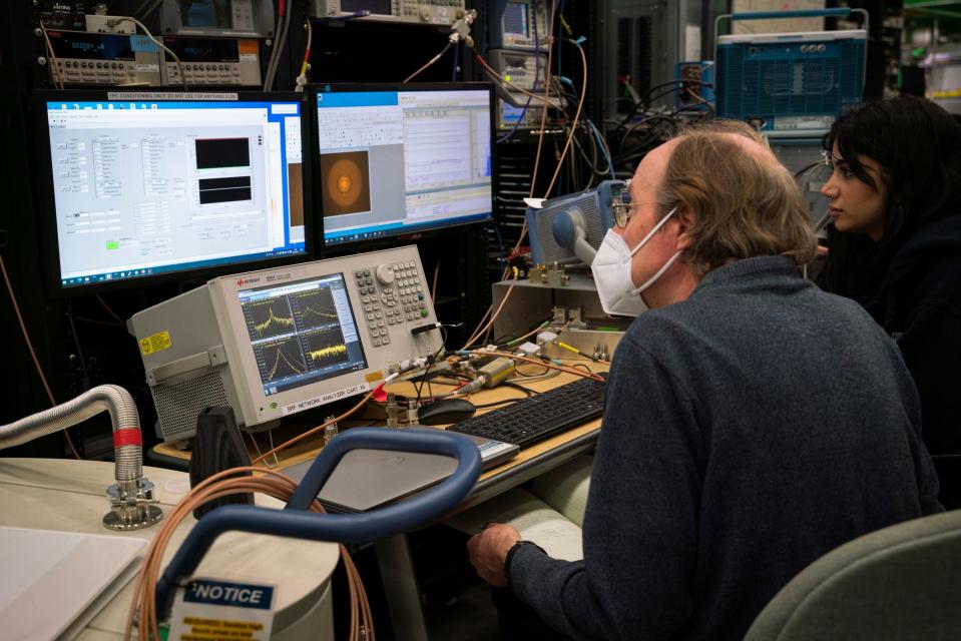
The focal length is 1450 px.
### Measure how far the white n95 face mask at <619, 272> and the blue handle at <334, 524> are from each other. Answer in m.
0.76 m

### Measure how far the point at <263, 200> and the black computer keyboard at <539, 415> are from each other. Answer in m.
0.61 m

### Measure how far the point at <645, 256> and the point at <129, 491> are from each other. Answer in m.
0.77 m

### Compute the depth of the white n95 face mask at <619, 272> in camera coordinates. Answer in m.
2.13 m

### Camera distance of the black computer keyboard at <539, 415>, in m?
2.43 m

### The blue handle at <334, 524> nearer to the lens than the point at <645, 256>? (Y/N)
Y

